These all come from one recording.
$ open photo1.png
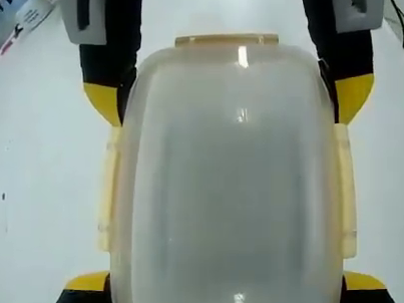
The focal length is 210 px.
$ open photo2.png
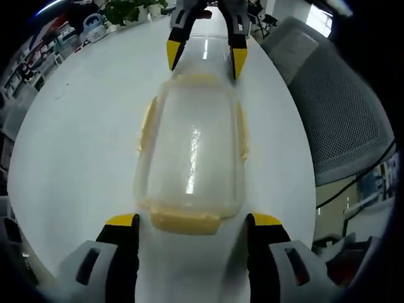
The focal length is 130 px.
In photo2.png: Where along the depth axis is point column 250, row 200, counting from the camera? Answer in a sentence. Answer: Point column 250, row 200 has a depth from the camera of 12.8 centimetres.
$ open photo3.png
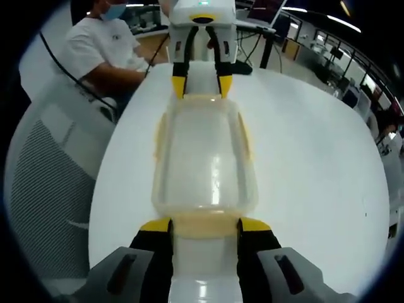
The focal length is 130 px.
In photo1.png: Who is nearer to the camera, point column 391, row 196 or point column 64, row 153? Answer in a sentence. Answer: Between point column 64, row 153 and point column 391, row 196, the nearer to the camera turns out to be point column 391, row 196.
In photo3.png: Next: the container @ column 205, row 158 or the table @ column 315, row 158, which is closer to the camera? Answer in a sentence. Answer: Weighing the container @ column 205, row 158 against the table @ column 315, row 158 for camera distance, the nearer is the container.
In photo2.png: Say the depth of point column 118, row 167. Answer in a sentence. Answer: Measured from the camera, point column 118, row 167 is 13.8 centimetres away.
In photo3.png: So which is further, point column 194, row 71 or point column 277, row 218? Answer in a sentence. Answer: Looking at point column 194, row 71 and point column 277, row 218, the one further back is point column 194, row 71.
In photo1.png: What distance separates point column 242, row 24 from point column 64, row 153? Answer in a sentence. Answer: Between point column 242, row 24 and point column 64, row 153, the distance is 24.5 centimetres.
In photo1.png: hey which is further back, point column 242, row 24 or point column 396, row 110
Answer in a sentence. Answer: Between point column 242, row 24 and point column 396, row 110, the object deeper in the scene is point column 242, row 24.
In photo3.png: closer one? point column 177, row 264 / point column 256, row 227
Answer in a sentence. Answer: Point column 177, row 264 and point column 256, row 227 differ in depth, and the closer of them is point column 256, row 227.
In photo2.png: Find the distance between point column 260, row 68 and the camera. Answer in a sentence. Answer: The estimated depth of point column 260, row 68 from the camera is 22.2 centimetres.
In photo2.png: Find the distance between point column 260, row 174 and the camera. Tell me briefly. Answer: The depth of point column 260, row 174 is 13.8 centimetres.
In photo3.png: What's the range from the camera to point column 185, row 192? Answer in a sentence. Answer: In camera coordinates, point column 185, row 192 has a depth of 13.4 centimetres.
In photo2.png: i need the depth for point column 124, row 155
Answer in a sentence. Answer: From the lens, point column 124, row 155 is about 14.4 centimetres away.
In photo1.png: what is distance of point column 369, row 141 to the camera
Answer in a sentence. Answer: The z-distance from the camera to point column 369, row 141 is 14.5 centimetres.
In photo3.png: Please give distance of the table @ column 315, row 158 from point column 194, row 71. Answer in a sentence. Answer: The estimated distance from point column 194, row 71 to the table @ column 315, row 158 is 34.6 centimetres.
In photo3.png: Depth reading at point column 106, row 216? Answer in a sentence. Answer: The range from the camera to point column 106, row 216 is 13.0 centimetres.
